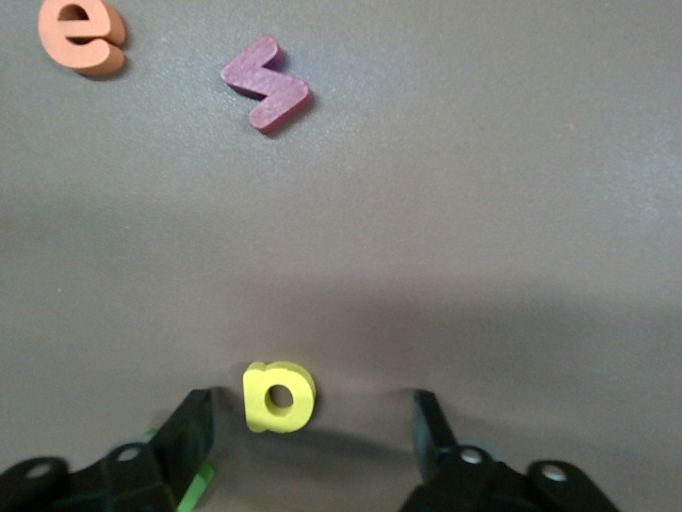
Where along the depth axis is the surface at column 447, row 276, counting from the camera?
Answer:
5.7 inches
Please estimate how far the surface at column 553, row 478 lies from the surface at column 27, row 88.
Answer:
8.1 inches
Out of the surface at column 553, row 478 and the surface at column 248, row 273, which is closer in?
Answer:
the surface at column 553, row 478
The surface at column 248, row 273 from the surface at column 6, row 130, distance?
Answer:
4.1 inches
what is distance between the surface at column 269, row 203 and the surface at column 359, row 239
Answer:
1.4 inches
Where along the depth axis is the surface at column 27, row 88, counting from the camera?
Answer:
5.8 inches
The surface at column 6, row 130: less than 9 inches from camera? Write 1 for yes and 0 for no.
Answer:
1
